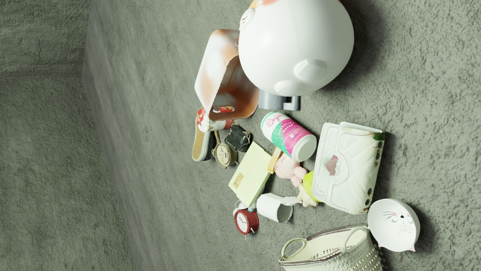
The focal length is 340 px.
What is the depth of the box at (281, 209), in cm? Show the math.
Edges: (259, 196), (300, 202)
Actual size ~ 12.9 cm
Size in pixels = sqrt((300 - 259)**2 + (202 - 196)**2) = 41 px
Depth = focal length * actual size / size in pixels = 340 * 12.9 / 41 = 107.0 cm
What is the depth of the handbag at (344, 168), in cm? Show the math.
Edges: (354, 123), (336, 208)
Actual size ~ 20.7 cm
Size in pixels = sqrt((354 - 336)**2 + (208 - 123)**2) = 87 px
Depth = focal length * actual size / size in pixels = 340 * 20.7 / 87 = 80.9 cm
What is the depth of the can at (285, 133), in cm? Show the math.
Edges: (264, 115), (312, 154)
Actual size ~ 17.7 cm
Size in pixels = sqrt((312 - 264)**2 + (154 - 115)**2) = 62 px
Depth = focal length * actual size / size in pixels = 340 * 17.7 / 62 = 97.1 cm
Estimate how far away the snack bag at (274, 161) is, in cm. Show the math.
Edges: (279, 148), (269, 172)
Actual size ~ 8.1 cm
Size in pixels = sqrt((279 - 269)**2 + (172 - 148)**2) = 26 px
Depth = focal length * actual size / size in pixels = 340 * 8.1 / 26 = 105.9 cm
